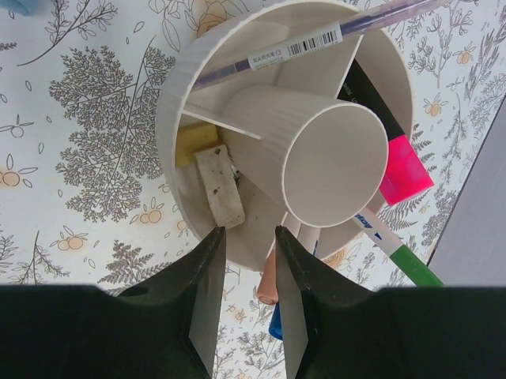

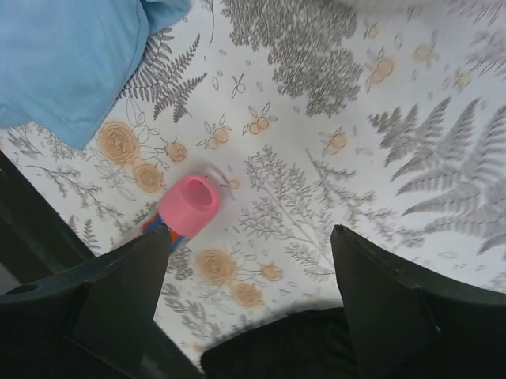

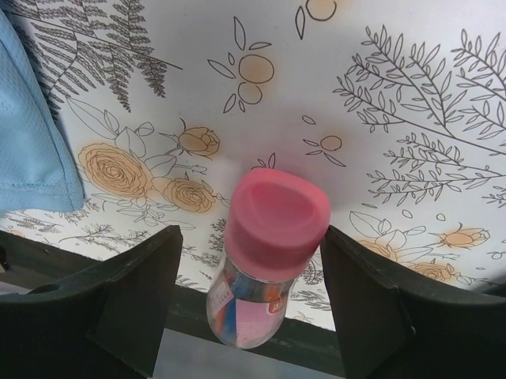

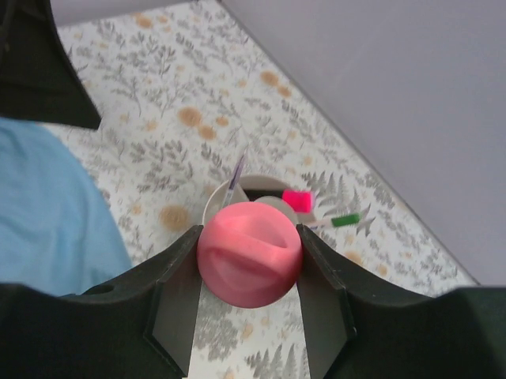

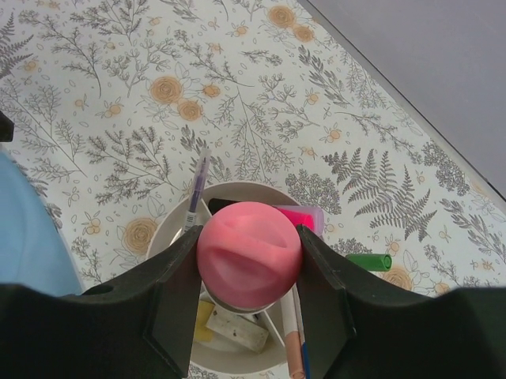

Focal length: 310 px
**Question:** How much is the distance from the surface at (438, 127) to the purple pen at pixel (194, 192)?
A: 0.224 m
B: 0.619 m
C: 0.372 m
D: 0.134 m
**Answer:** C

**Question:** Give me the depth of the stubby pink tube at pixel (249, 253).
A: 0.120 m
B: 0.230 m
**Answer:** A

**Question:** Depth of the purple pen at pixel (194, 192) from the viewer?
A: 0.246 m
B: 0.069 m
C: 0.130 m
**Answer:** A

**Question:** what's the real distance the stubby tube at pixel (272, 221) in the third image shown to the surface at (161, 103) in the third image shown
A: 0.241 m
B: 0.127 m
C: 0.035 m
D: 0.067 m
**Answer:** D

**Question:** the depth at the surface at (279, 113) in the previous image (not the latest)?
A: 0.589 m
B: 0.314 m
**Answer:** A

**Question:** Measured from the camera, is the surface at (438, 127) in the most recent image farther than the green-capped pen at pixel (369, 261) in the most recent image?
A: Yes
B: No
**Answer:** A

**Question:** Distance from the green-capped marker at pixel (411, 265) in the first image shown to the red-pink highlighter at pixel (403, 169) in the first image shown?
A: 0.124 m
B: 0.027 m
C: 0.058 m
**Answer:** C

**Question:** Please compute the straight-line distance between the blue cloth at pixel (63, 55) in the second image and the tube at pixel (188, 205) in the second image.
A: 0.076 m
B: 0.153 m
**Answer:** B

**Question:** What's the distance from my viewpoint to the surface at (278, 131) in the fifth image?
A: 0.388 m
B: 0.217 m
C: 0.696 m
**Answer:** A

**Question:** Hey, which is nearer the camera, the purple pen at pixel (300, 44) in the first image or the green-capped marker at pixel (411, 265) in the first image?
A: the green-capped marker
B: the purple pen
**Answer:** B

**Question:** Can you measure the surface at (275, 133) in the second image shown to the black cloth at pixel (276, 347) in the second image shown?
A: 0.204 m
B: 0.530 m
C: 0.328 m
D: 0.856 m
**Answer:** A

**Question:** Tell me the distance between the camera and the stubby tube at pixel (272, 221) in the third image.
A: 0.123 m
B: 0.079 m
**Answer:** A

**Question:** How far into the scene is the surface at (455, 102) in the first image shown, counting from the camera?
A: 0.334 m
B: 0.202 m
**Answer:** A

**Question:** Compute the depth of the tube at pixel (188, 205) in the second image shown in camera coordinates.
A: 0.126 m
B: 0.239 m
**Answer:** B

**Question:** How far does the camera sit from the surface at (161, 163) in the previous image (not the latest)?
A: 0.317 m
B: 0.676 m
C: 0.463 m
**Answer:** C

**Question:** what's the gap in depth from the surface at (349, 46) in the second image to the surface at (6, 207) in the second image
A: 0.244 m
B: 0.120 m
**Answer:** B

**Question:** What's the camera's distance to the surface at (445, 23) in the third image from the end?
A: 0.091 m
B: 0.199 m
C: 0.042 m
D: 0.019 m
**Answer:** A

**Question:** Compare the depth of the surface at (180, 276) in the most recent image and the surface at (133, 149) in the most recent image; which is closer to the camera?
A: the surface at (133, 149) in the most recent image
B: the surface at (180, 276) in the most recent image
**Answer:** B

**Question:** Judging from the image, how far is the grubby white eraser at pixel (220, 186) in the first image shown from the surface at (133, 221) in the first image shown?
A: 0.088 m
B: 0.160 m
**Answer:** A

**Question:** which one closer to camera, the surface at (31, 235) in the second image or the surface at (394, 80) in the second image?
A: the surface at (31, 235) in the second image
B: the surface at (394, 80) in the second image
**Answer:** B

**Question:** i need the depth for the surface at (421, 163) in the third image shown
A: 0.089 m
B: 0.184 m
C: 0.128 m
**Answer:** C

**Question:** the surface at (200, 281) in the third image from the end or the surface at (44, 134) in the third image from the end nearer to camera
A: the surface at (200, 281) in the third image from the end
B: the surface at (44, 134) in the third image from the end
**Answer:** B

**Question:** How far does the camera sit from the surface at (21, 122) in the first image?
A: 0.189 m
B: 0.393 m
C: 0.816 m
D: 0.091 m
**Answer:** A

